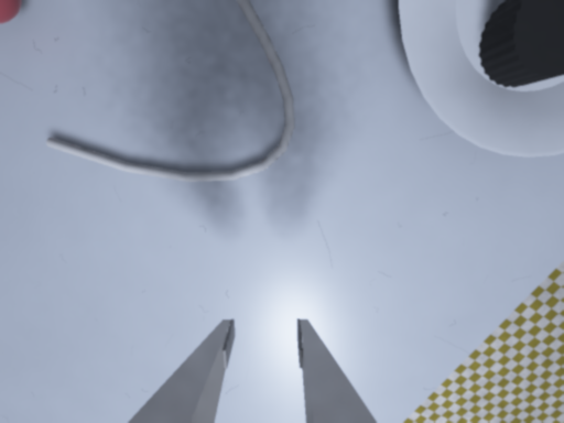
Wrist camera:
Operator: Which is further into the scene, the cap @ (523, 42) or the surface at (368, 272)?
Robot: The surface at (368, 272)
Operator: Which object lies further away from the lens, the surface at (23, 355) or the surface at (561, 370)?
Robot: The surface at (561, 370)
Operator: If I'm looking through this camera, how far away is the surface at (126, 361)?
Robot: 7.9 in
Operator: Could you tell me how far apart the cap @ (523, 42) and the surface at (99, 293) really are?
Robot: 12.4 in
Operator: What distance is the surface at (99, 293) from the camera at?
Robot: 7.2 in
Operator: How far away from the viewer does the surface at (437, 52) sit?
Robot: 5.5 in
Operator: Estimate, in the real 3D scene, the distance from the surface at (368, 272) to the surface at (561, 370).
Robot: 63.6 in
